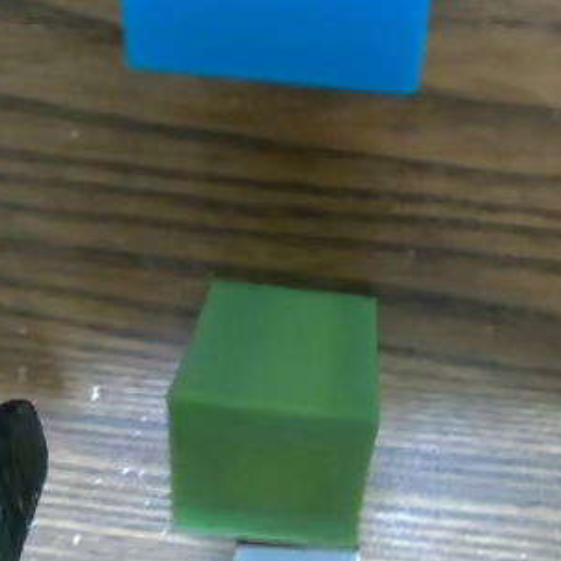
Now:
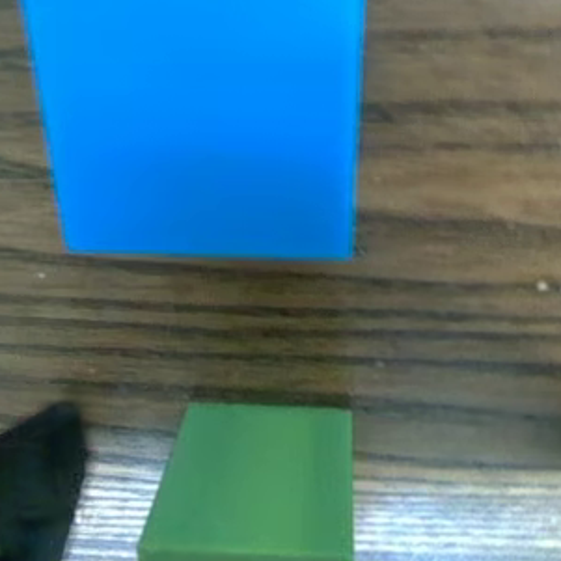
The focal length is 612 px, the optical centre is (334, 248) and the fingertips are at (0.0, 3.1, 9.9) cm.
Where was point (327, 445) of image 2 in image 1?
[351, 327]
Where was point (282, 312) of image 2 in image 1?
[317, 190]
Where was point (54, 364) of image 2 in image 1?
[81, 231]
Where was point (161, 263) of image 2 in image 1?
[198, 129]
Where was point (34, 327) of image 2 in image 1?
[64, 190]
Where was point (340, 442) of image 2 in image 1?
[364, 325]
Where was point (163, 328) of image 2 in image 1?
[193, 200]
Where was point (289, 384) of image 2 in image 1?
[316, 268]
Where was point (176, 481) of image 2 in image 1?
[203, 346]
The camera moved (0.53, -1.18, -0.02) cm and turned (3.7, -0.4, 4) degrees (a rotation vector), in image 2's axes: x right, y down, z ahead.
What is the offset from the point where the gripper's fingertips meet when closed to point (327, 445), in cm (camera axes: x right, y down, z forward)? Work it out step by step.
In image 1: (351, 327)
Lens distortion: small
Without the rotation = (351, 327) rotated by (-3.7, 0.4, -4) degrees = (362, 366)
Shift in y = 366 - 445 = -79 px
Pixels from centre = 366 - 248 = 118 px
Depth = (focal length * move down - pixels from centre * move ahead) / shift = (612 * (-1.18) - 118 * (-0.02)) / (-79) = (-722.16 - (-2.36)) / (-79) = -719.8 / (-79) = 9.1 cm
Right of the camera = (x - centre x) * depth / focal length = (327 - 334) * 9.1 / 612 = -0.1 cm
Down from the camera = (y - centre y) * depth / focal length = (445 - 248) * 9.1 / 612 = 2.9 cm
Offset = (right, down, depth) - fingertips = (-0.1, 2.9, 9.1) - (0.0, 3.1, 9.9) = (-0.1, -0.2, -0.8) cm
Would the fingertips close on that exact spot? yes
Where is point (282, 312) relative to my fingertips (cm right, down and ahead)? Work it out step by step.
In image 1: (317, 190)
Lens distortion: small
Without the rotation = (317, 190) rotated by (-3.7, 0.4, -4) degrees = (319, 231)
Shift in y = 231 - 312 = -81 px
Pixels from centre = 231 - 248 = -17 px
Depth = (focal length * move down - pixels from centre * move ahead) / shift = (612 * (-1.18) - (-17) * (-0.02)) / (-81) = (-722.16 - 0.34) / (-81) = -722.5 / (-81) = 8.9 cm
Right of the camera = (x - centre x) * depth / focal length = (282 - 334) * 8.9 / 612 = -0.8 cm
Down from the camera = (y - centre y) * depth / focal length = (312 - 248) * 8.9 / 612 = 0.9 cm
Offset = (right, down, depth) - fingertips = (-0.8, 0.9, 8.9) - (0.0, 3.1, 9.9) = (-0.8, -2.2, -1.0) cm
Would the fingertips close on that exact spot? no
